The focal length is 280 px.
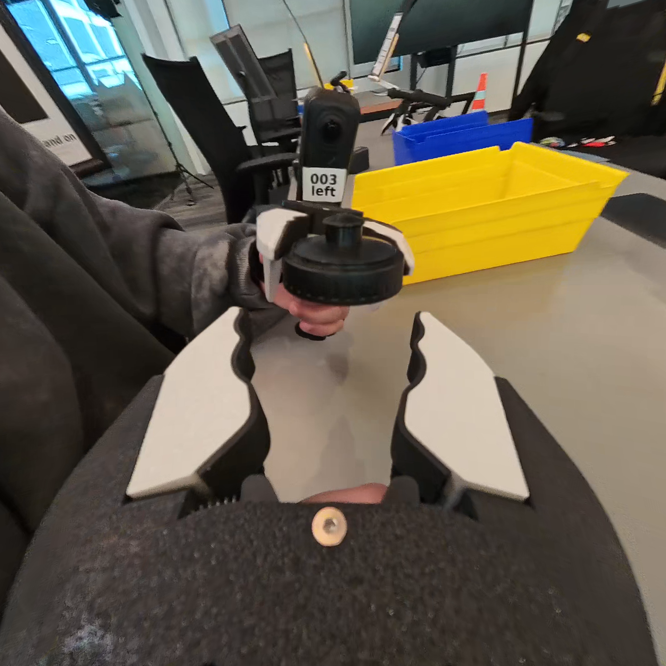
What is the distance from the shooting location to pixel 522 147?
0.458 m

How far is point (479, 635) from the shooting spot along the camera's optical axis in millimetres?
38

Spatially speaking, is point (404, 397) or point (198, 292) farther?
point (198, 292)

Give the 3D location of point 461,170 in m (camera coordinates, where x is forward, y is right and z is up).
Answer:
(0.490, 0.226, 0.286)

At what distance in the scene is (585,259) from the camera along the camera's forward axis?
0.382m

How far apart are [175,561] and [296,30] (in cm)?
543.5

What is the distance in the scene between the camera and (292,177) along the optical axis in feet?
3.134

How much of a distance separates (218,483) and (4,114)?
0.431 meters

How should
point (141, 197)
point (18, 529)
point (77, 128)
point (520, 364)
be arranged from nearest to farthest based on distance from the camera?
point (18, 529) → point (520, 364) → point (77, 128) → point (141, 197)

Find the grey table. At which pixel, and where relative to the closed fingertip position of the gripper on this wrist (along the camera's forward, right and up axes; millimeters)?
(504, 342), offset (157, 185, -21)

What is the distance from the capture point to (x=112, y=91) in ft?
11.577

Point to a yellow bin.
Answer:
(486, 209)

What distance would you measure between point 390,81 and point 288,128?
278.4 cm

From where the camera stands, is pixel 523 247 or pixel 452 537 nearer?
pixel 452 537

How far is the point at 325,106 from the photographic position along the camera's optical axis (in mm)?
212

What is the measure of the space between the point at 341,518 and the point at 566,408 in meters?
0.275

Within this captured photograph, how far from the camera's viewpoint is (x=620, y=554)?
0.050 meters

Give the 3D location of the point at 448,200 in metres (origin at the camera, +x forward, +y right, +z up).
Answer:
(0.518, 0.214, 0.246)

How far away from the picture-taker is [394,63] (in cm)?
391.9
